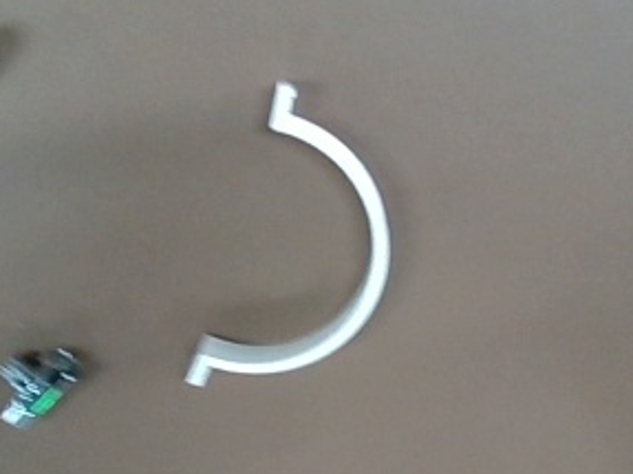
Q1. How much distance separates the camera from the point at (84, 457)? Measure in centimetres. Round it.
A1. 57 centimetres

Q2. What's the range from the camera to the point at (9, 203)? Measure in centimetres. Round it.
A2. 52 centimetres

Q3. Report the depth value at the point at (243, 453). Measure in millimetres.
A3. 563 millimetres

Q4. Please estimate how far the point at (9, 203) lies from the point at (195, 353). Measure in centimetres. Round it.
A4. 15 centimetres

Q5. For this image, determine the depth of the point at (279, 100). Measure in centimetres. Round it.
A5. 49 centimetres

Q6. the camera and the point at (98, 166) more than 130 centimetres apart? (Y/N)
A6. N

